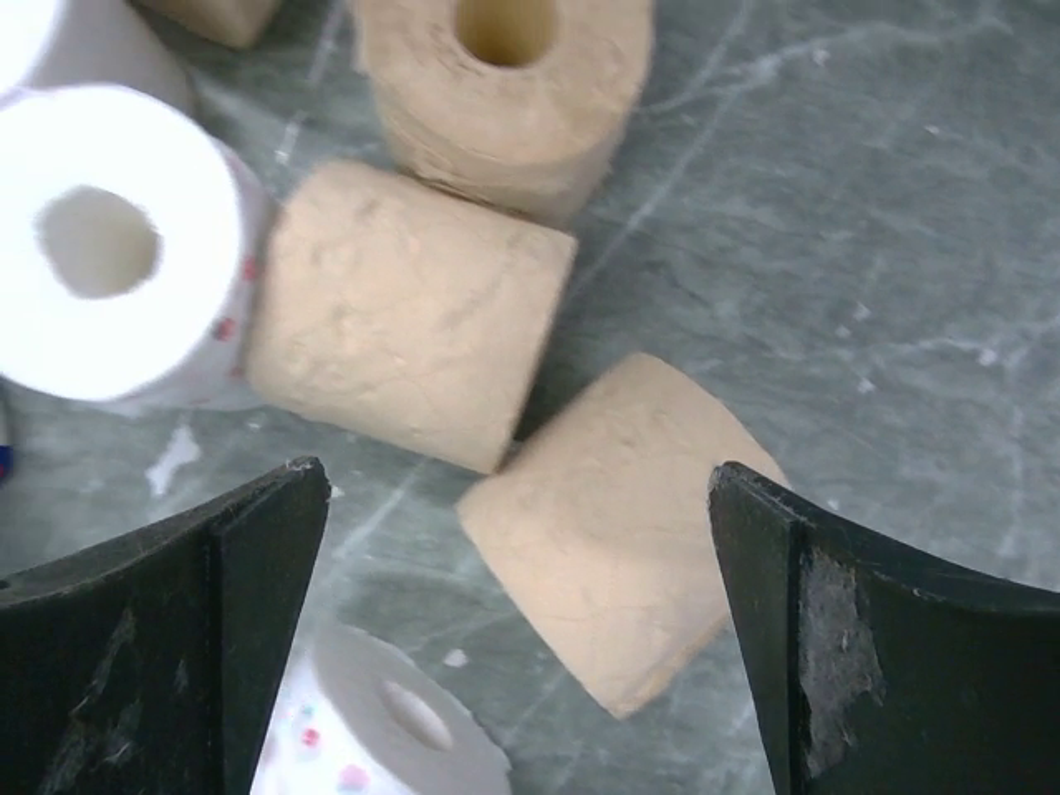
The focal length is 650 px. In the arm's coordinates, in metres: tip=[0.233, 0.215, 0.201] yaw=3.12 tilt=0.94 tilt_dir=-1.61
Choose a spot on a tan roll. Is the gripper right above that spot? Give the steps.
Tan roll: pixel (409, 298)
Going straight down, the gripper lands at: (524, 451)
Gap right in the image ≈ -0.042 m
Gap up in the image ≈ 0.056 m
Image right, in the arm's axes = (cos(yaw), sin(yaw)) = (cos(3.12), sin(3.12)) = (-1.000, 0.022)
Image up, in the arm's axes = (-sin(yaw), cos(yaw)) = (-0.022, -1.000)
Move = gap right · image right + gap up · image up = -0.042 · (-1.000, 0.022) + 0.056 · (-0.022, -1.000) = (0.041, -0.057) m
New position = tip + move = (0.233, 0.215) + (0.041, -0.057) = (0.274, 0.158) m
Length of the move = √(0.041² + (-0.057)²) = 0.070 m
Lined up (within 0.02 m)? 0.070 ≥ 0.02, so no
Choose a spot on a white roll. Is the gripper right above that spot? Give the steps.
White roll: pixel (57, 42)
Going straight down, the gripper lands at: (524, 451)
Gap right in the image ≈ -0.176 m
Gap up in the image ≈ 0.151 m
Image right, in the arm's axes = (cos(yaw), sin(yaw)) = (cos(3.12), sin(3.12)) = (-1.000, 0.022)
Image up, in the arm's axes = (-sin(yaw), cos(yaw)) = (-0.022, -1.000)
Move = gap right · image right + gap up · image up = -0.176 · (-1.000, 0.022) + 0.151 · (-0.022, -1.000) = (0.173, -0.155) m
New position = tip + move = (0.233, 0.215) + (0.173, -0.155) = (0.406, 0.060) m
Length of the move = √(0.173² + (-0.155)²) = 0.232 m
Lined up (within 0.02 m)? 0.232 ≥ 0.02, so no
